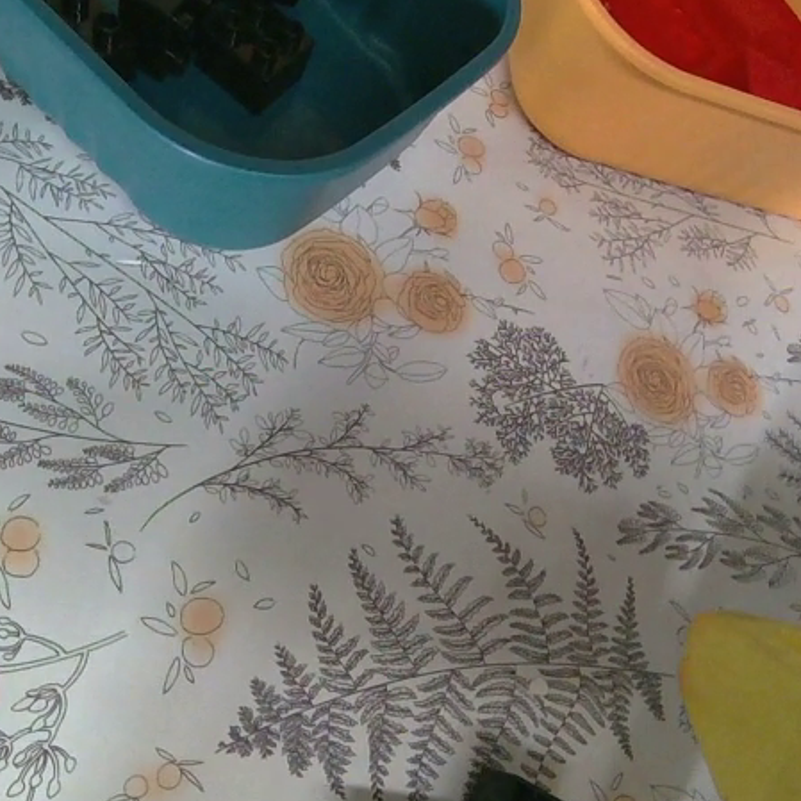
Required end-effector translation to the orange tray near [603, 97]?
0.11 m to the right; 0.06 m up; 0.24 m forward.
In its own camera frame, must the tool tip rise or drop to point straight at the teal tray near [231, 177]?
Up.
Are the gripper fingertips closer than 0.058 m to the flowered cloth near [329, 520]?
No.
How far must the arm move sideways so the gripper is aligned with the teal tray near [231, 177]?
0.03 m to the left.
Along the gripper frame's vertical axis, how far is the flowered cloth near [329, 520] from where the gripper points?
0.06 m down.
